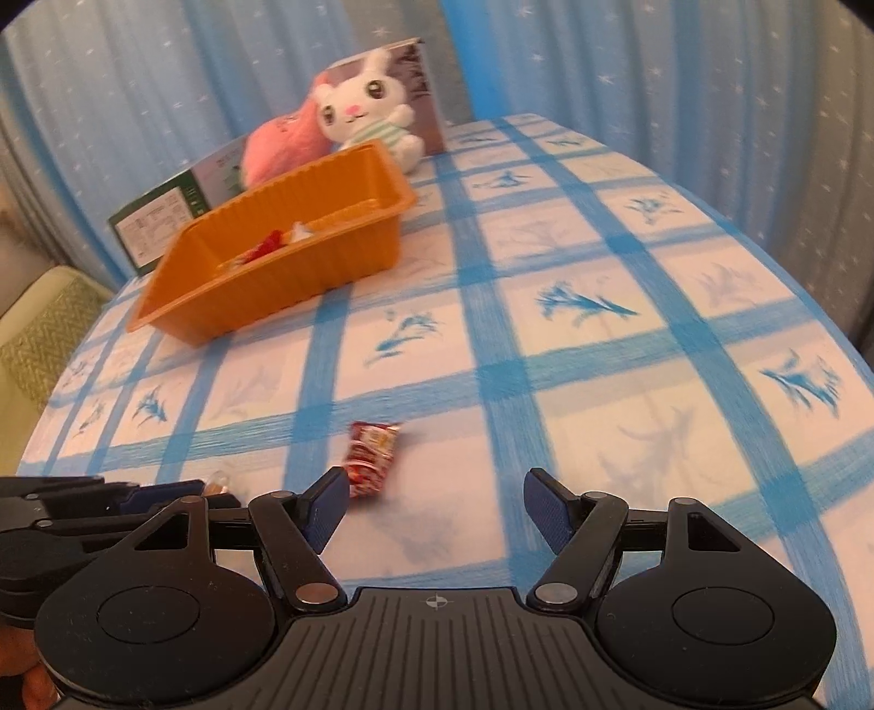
wondering how long the red foil candy is -> 3.8 centimetres
Measure the straight-line distance from the orange tray @ [273, 284] to the white plush rabbit @ [366, 118]. -> 28.5 centimetres
What's the camera depth reading for the pink plush? -> 51.2 centimetres
To pick up the red foil candy, how wide is it across? -> 2.2 centimetres
